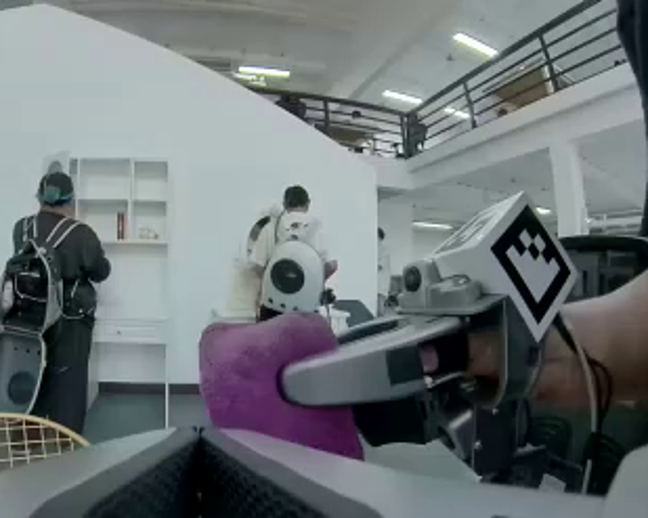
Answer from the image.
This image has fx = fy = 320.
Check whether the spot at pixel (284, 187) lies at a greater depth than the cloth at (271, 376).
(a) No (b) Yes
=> b
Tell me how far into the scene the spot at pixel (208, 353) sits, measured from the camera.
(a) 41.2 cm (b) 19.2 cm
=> b
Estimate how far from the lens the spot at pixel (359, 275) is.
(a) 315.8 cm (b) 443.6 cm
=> a
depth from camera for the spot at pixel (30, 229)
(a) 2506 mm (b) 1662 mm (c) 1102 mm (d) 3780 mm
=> c
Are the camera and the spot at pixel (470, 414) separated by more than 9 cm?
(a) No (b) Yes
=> b
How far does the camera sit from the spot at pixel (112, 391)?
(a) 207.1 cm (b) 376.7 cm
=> a
